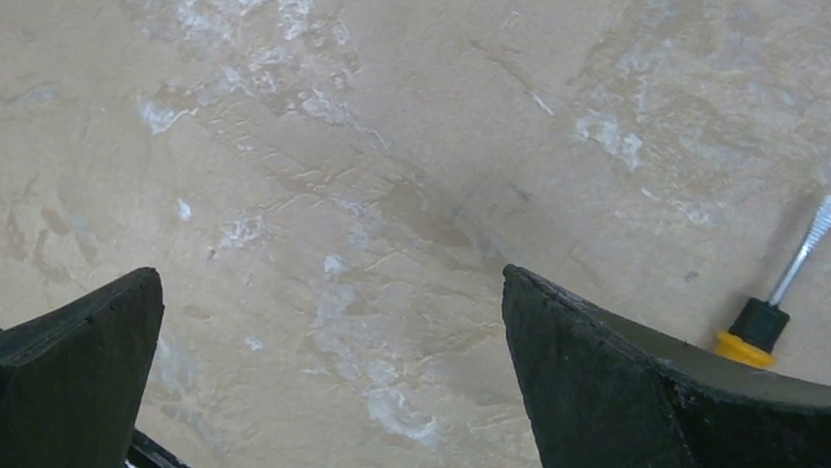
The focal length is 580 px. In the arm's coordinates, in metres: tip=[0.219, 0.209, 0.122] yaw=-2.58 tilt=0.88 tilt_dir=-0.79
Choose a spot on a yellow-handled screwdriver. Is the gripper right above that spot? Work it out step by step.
Yellow-handled screwdriver: at (744, 343)
Spot straight below the gripper: (393, 250)
Offset right in the picture ≈ 0.130 m
Offset up in the picture ≈ -0.031 m
Picture right, in the arm's axes = (cos(yaw), sin(yaw)) = (cos(-2.58), sin(-2.58)) = (-0.846, -0.533)
Picture up, in the arm's axes = (-sin(yaw), cos(yaw)) = (0.533, -0.846)
Move = offset right × picture right + offset up × picture up = 0.130 × (-0.846, -0.533) + (-0.031) × (0.533, -0.846) = (-0.127, -0.043) m
Goal = tip + move = (0.219, 0.209) + (-0.127, -0.043) = (0.092, 0.166) m
Length of the move = √((-0.127)² + (-0.043)²) = 0.134 m
Lined up (within 0.02 m)? 0.134 ≥ 0.02, so no
